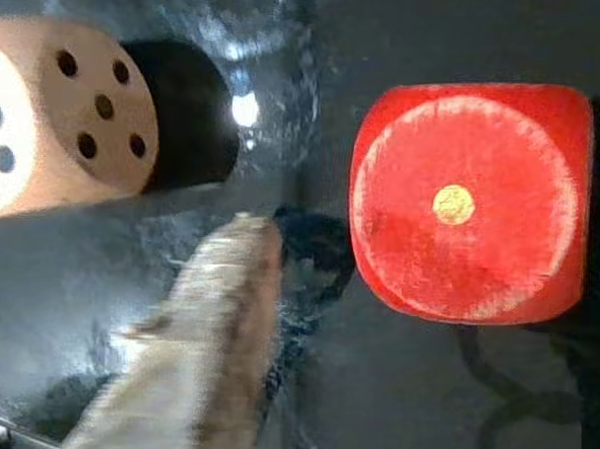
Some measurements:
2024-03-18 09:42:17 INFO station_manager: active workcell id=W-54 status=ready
> Estimate depth: pixel [59, 156]. Measure in cm. Answer in a sentence.
I'd say 18.2 centimeters.
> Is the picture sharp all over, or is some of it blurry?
Some of it is blurry, especially the pale object in the lower left.
> ok so the red die @ [470, 202] and pixel [162, 0], which one is further away from the camera in this shot
Tell me briefly.
pixel [162, 0]
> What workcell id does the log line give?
The workcell id in the log line is W-54.
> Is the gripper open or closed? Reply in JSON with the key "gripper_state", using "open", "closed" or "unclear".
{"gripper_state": "unclear"}
> Which lies at the greater depth: pixel [104, 257] or pixel [502, 244]? Answer in a sentence.
Pixel [104, 257] is more distant.
> whats closer to the camera pixel [27, 296] or pixel [332, 386]
Answer in a sentence.
Pixel [332, 386] sits closer.
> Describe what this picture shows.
A red die with one gold dot and a pale wooden die with dark dots sit on a dark, shiny surface, with a blurry, pale, pointed object reaching in from the bottom.
